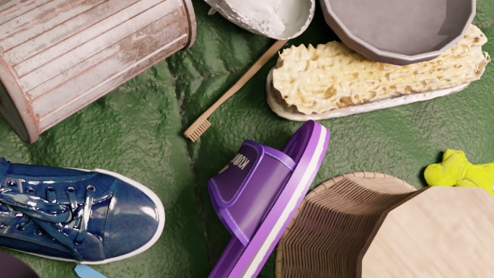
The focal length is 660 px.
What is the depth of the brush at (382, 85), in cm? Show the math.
Edge pixels: (267, 87), (490, 61)
True size across the view ≈ 25.8 cm
Size in pixels = √((490 − 267)² + (87 − 61)²) = 225 px
Depth = focal length × true size / size in pixels = 660 × 25.8 / 225 = 75.7 cm
